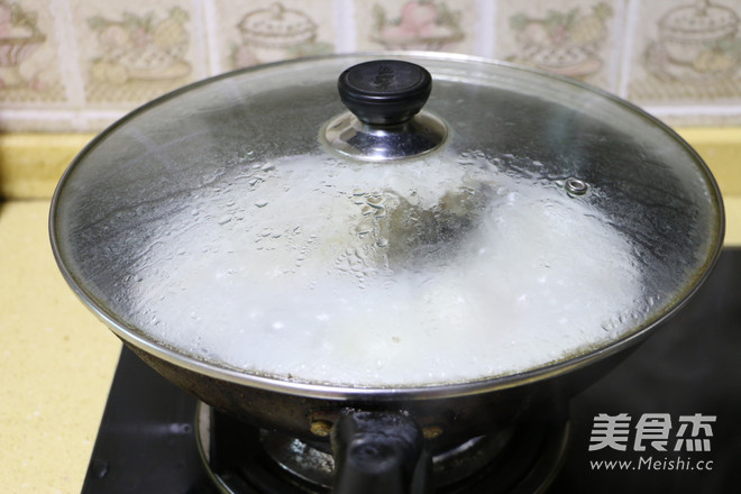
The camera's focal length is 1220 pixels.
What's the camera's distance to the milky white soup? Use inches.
around 22.3 inches

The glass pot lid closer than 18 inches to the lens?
no

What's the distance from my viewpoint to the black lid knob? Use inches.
around 24.1 inches

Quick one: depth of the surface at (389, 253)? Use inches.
around 22.7 inches

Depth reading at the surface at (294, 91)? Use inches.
around 28.3 inches

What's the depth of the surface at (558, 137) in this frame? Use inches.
around 26.0 inches

